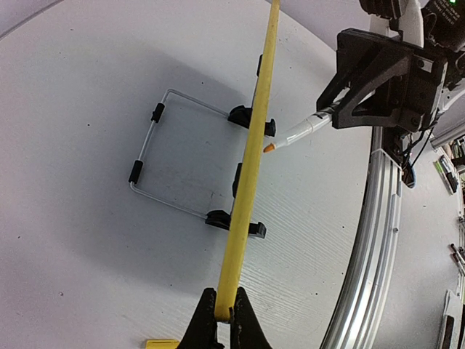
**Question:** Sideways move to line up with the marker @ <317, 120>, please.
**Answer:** Approximately 5.6cm to the right.

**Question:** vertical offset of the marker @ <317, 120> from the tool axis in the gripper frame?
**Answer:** Just 5.3cm up.

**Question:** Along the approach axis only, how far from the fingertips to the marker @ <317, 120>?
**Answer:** Still 8.3cm.

